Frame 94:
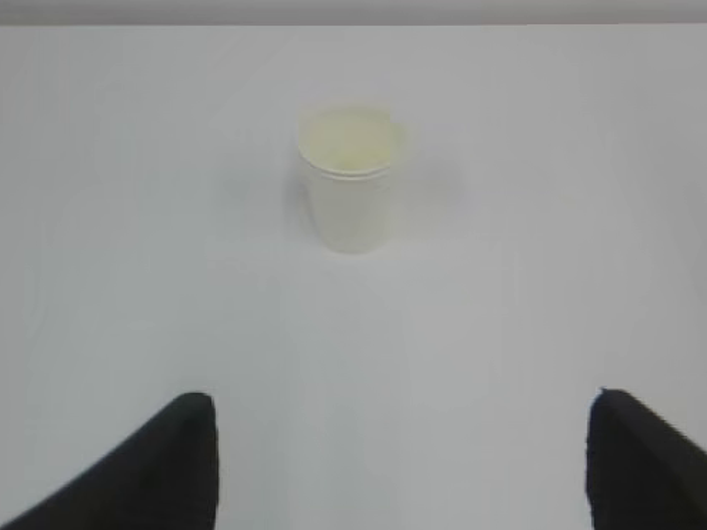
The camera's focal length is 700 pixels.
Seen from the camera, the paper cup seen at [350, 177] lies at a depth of 42.9 cm.
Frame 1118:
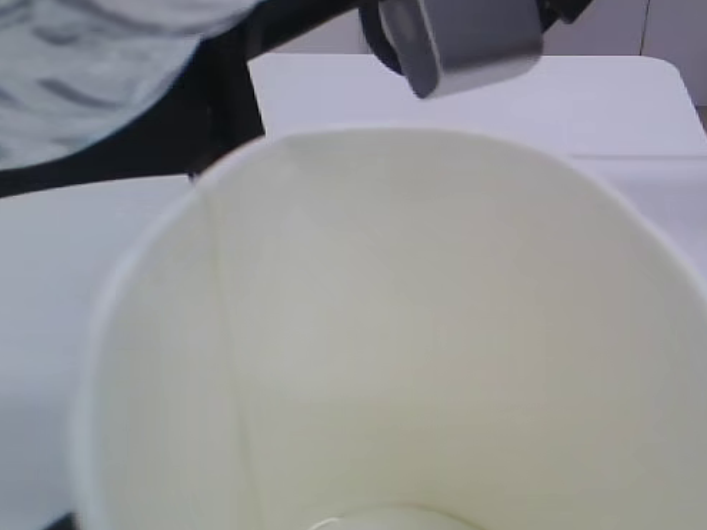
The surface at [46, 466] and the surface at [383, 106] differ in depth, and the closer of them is the surface at [46, 466].
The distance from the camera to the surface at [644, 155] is 39.6 cm.
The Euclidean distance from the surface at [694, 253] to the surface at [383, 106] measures 23.4 cm.
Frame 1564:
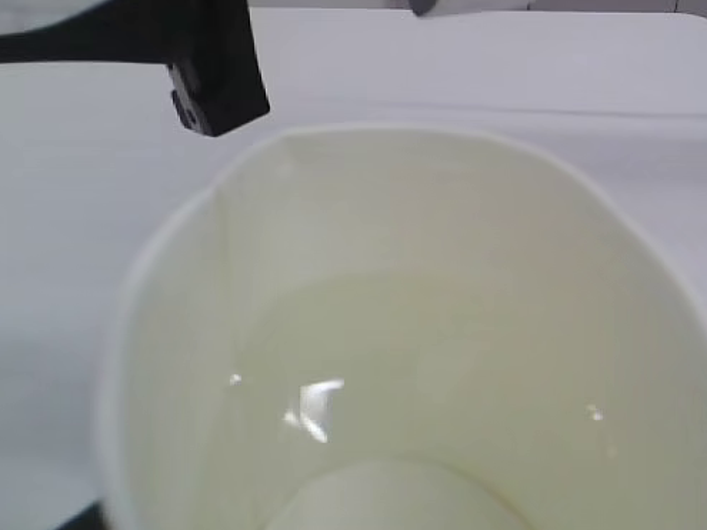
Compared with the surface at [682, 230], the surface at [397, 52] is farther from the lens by 17.7 cm.
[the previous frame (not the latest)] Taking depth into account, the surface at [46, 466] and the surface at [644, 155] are 33.6 cm apart.
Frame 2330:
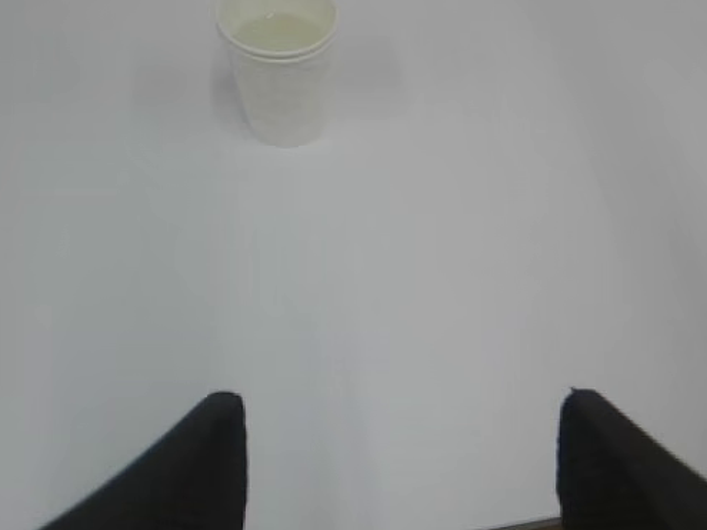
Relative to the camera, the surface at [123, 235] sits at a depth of 42.3 cm.
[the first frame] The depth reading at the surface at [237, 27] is 67.7 cm.
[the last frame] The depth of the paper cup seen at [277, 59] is 39.5 cm.
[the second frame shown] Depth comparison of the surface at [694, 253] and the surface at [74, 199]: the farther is the surface at [74, 199].
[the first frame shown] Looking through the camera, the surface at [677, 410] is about 41.5 cm away.
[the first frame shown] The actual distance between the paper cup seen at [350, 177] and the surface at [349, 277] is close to 8.3 cm.
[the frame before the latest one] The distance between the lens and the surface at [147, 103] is 44.2 cm.
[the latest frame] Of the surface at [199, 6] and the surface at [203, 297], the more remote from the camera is the surface at [199, 6].
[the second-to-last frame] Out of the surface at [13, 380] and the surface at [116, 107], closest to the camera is the surface at [13, 380].
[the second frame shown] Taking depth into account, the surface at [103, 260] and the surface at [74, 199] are 7.0 cm apart.
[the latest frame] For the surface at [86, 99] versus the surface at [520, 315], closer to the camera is the surface at [520, 315].
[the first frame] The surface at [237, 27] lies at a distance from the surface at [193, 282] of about 30.6 cm.
